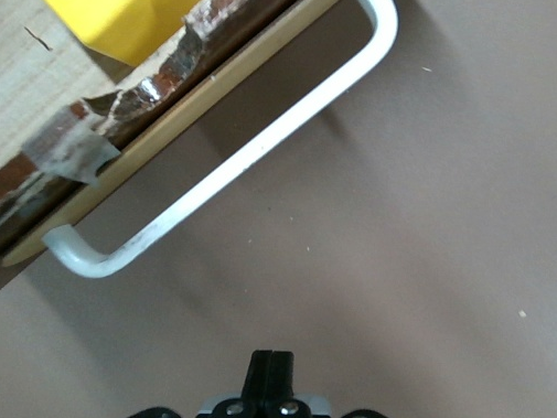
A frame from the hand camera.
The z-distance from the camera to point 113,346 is 0.35 metres.
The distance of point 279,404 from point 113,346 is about 0.27 metres.
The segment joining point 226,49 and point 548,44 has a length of 0.25 metres.
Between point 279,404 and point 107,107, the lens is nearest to point 279,404.
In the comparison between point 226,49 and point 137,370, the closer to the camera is point 226,49.
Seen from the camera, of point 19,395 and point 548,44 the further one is point 19,395.
